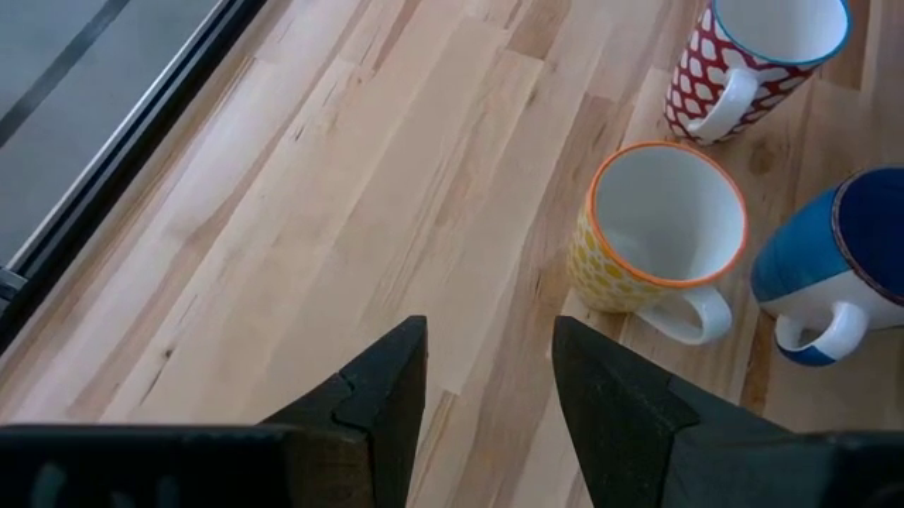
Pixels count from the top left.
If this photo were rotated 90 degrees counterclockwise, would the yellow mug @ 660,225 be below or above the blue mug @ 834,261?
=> below
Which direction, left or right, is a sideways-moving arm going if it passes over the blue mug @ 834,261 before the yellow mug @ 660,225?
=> left
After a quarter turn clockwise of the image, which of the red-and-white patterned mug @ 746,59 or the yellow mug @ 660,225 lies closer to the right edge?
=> the red-and-white patterned mug
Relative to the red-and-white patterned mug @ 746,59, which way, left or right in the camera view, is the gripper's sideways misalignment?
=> left
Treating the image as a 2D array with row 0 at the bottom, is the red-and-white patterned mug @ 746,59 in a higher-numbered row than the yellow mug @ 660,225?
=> yes
